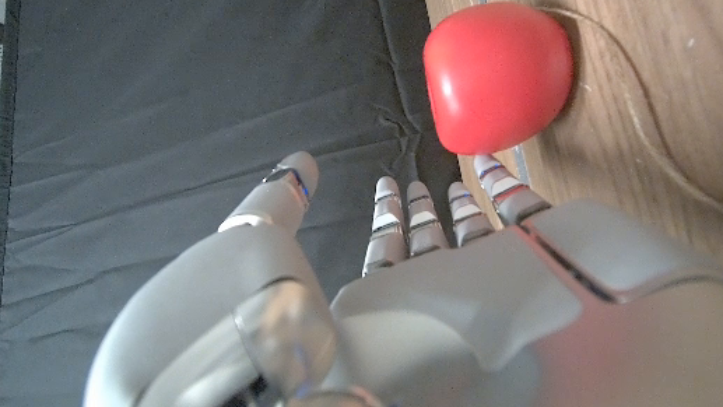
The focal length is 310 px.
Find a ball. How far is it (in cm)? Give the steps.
Pixel: (495, 76)
Opposite edges: (428, 86), (572, 66)
Size in pixels = sqrt((572 - 428)^2 + (86 - 66)^2) = 145 px
Real size ≈ 7.0 cm
Distance = focal length * real size / size in pixels = 310 * 7.0 / 145 = 15.0 cm
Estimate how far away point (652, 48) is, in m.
0.110
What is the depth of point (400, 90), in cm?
52.7
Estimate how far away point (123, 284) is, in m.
0.520
